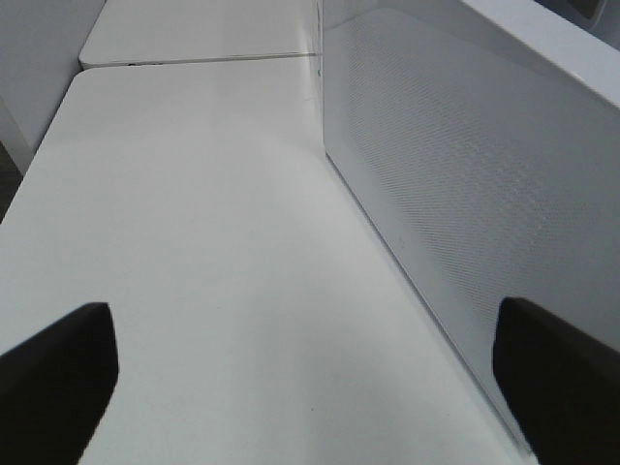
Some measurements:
How far apart, point to point, are point <309, 115> and the open microwave door located at <455, 174>?
A) 7.7 cm B) 15.7 cm C) 65.0 cm D) 31.9 cm
Answer:
D
the depth at point <375, 327>?
A) 39.2 cm B) 9.8 cm C) 19.6 cm D) 78.5 cm
Answer:
A
How far away does the open microwave door located at <455, 174> sit from the point where this was shot?
A) 125.2 cm B) 61.3 cm C) 255.7 cm D) 30.0 cm
Answer:
D
what is distance of point <472, 121> to the camera
A) 10.2 cm B) 26.9 cm C) 16.6 cm
Answer:
B
Determine the additional camera distance of point <309, 115> over point <484, 246>.
A) 29.8 cm B) 65.2 cm C) 13.6 cm D) 142.4 cm
Answer:
A
Estimate depth: point <32, 395>.
A) 8.6 cm B) 5.8 cm
Answer:
A
